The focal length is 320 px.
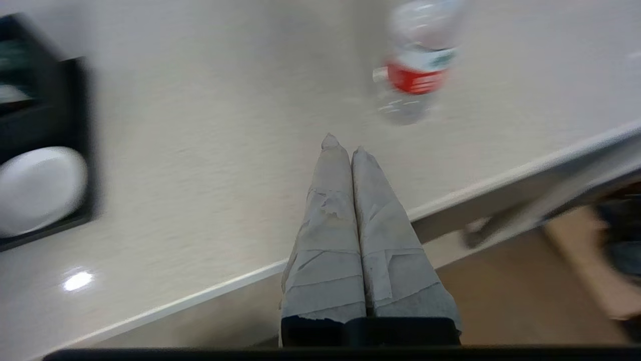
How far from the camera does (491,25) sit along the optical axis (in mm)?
408

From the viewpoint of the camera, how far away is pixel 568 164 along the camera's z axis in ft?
1.198

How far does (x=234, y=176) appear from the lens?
0.330 m

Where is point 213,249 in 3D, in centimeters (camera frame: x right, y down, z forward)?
(-10.4, 6.4, 30.5)

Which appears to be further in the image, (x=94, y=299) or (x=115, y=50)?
(x=115, y=50)

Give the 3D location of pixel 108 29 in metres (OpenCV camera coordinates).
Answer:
(-0.290, -0.206, 0.429)

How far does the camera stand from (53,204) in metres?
0.318

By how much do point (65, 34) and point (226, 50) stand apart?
24.0cm

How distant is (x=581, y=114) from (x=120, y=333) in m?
0.531

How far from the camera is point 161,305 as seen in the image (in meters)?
0.294

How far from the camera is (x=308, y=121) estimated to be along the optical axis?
1.173 ft

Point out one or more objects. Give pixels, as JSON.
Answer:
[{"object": "bottle", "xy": [418, 60]}]

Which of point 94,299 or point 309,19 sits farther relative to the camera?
point 309,19

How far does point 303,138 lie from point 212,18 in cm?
21.9

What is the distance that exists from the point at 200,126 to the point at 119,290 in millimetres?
180

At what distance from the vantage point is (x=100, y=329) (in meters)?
0.288

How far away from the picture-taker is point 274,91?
1.223 ft
